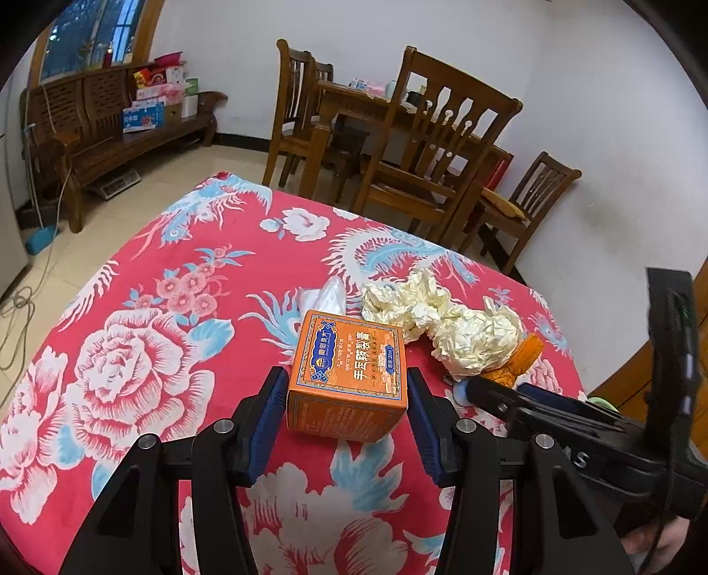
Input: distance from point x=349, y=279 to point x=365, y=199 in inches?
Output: ~31.6 in.
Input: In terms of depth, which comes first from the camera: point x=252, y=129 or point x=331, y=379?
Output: Point x=331, y=379.
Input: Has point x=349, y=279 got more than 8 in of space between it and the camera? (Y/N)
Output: Y.
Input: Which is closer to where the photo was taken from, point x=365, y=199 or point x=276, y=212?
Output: Point x=276, y=212.
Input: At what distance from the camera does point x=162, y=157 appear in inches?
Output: ~65.2 in.
